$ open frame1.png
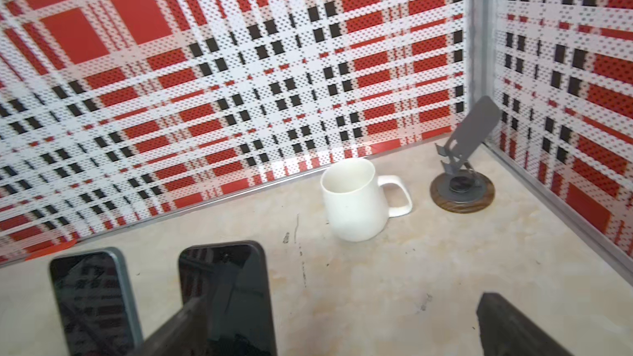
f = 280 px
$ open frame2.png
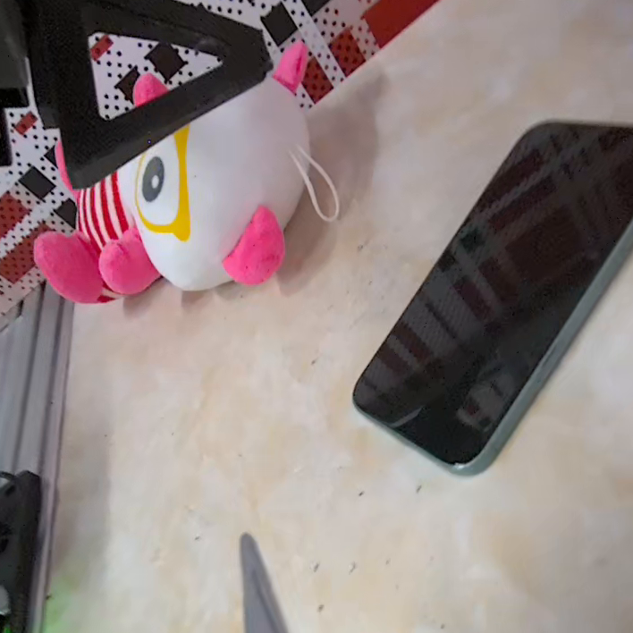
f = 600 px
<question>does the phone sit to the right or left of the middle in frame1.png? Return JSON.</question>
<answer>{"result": "left"}</answer>
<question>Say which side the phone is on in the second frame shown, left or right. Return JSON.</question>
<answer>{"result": "right"}</answer>
